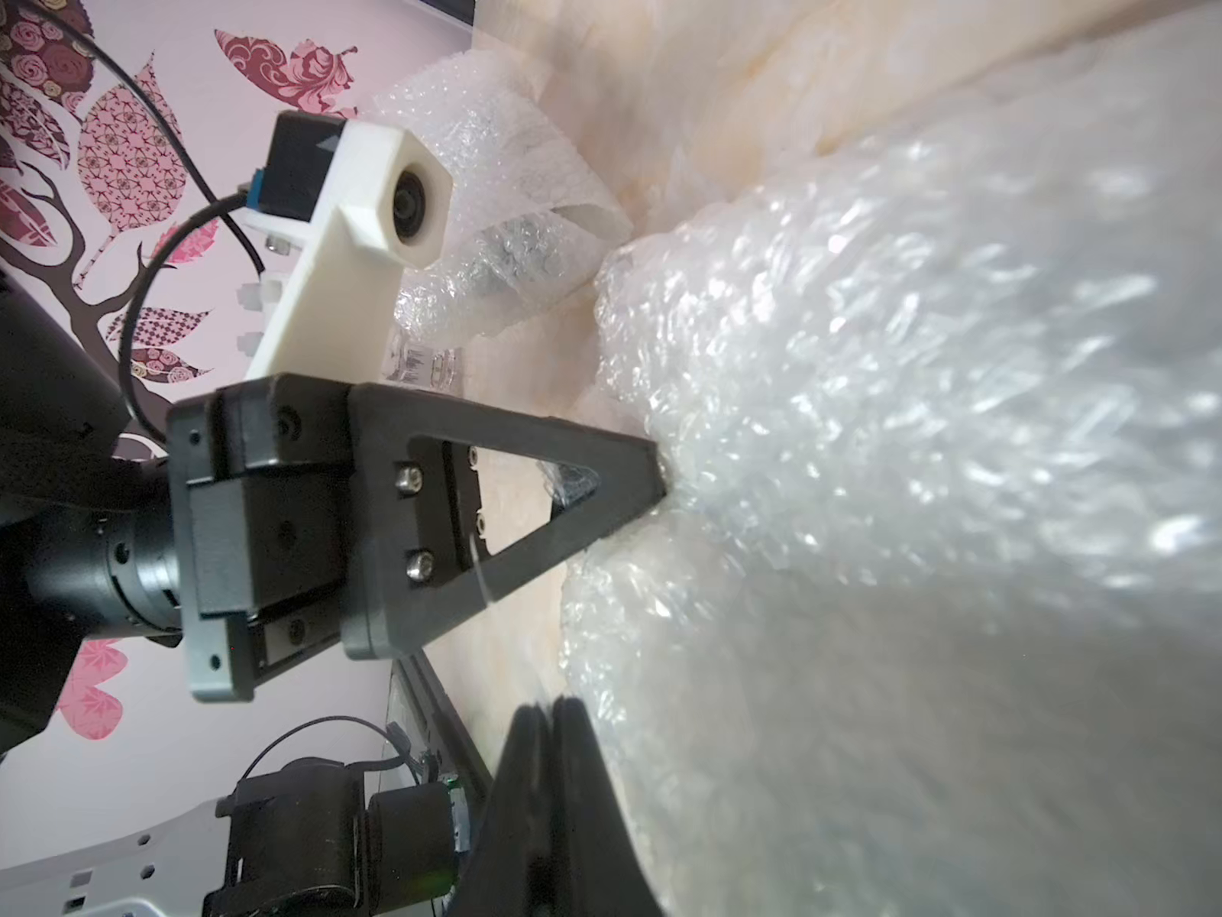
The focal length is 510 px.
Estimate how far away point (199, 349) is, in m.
0.553
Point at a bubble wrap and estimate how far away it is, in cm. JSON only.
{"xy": [537, 221], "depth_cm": 25.6}
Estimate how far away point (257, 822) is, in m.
0.308
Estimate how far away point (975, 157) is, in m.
0.065
